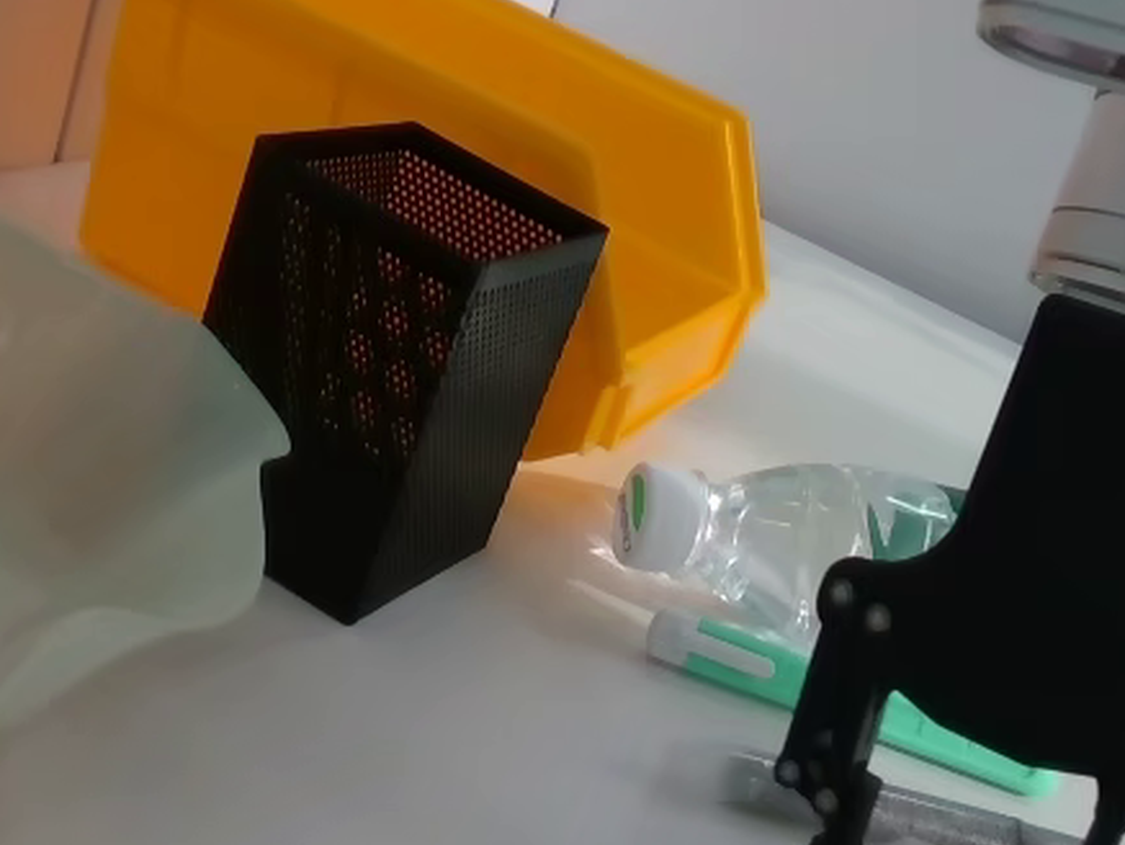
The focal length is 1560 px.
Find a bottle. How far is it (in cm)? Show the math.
Position in the image: (755, 539)
Endpoints: (787, 467), (787, 640)
Span in the image = 640 - 467 = 173 px
Physical span: about 5.2 cm
Distance = focal length * physical span / span in the image = 1560 * 5.2 / 173 = 46.9 cm
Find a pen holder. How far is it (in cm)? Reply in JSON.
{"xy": [395, 297], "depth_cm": 38.1}
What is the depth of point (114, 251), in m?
0.539
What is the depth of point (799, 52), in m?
0.928
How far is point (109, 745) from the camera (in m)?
0.339
